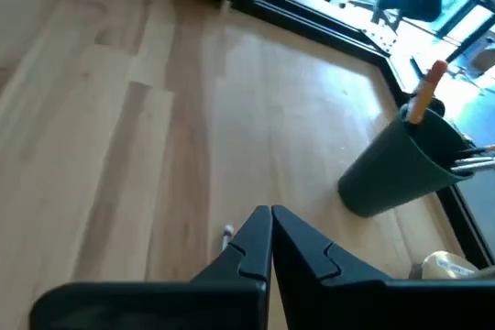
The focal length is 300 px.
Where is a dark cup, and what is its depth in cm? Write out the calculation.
Pixel: (399, 170)
Opposite edges: (387, 128), (414, 198)
Size in the image = √((414 − 387)² + (198 − 128)²) = 75 px
Real size ≈ 6.8 cm
Distance = focal length × real size / size in the image = 300 × 6.8 / 75 = 27.2 cm
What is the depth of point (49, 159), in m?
0.221
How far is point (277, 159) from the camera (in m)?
0.318
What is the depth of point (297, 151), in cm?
33.8
